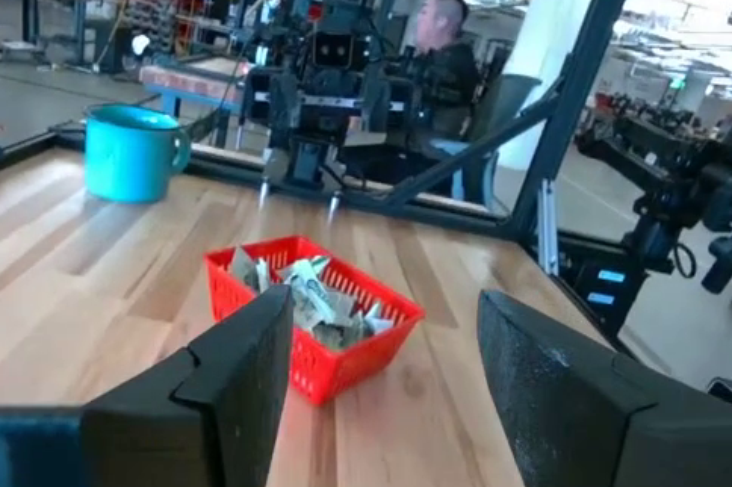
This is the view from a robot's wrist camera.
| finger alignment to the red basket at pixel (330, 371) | 2.3 cm to the left, then 14.4 cm down. |
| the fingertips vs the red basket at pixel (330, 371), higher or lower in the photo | Higher. |
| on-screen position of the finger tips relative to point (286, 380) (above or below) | Above. |
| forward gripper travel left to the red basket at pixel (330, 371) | 17.8 cm. |
